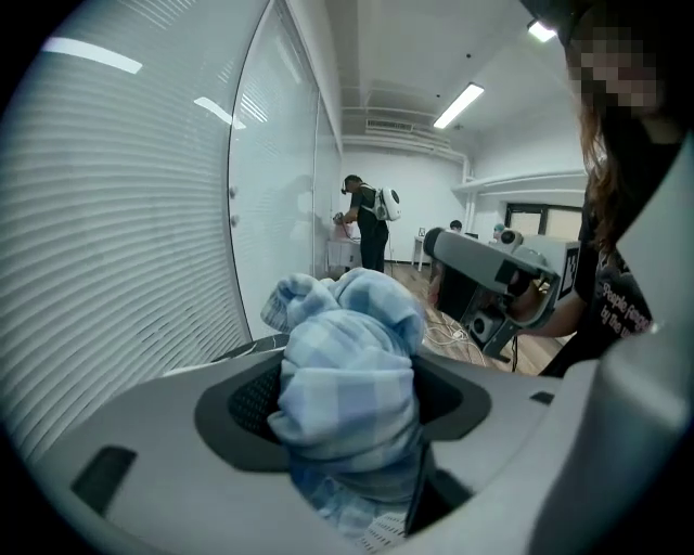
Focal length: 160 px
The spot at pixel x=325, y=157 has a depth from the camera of 1.70 metres.
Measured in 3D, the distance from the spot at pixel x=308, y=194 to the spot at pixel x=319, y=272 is 0.88 metres.
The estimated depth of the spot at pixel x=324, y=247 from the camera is 2.05 metres.
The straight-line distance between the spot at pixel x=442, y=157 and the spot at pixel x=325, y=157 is 3.01 metres.
